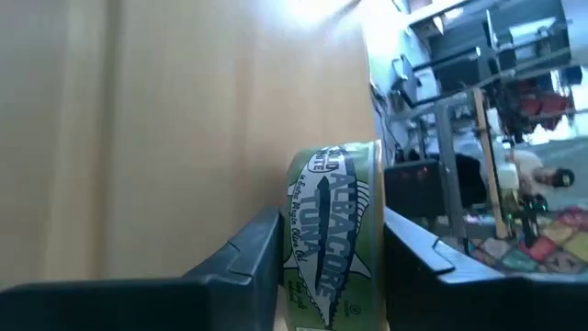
estimated depth of the spot at [388, 14] - 3.71 m.
greater camera distance (the spot at [396, 137], the spot at [406, 50]) - The spot at [406, 50].
camera depth of the spot at [534, 251] - 3.20 m.
estimated 3D distance, the spot at [460, 131] to the spot at [396, 137] - 0.65 m.
viewer distance to the spot at [460, 131] - 3.12 m.
the spot at [514, 54] depth - 3.13 m.
the spot at [513, 195] camera depth - 2.80 m.
direct distance the spot at [514, 54]–the spot at [388, 14] - 1.48 m.
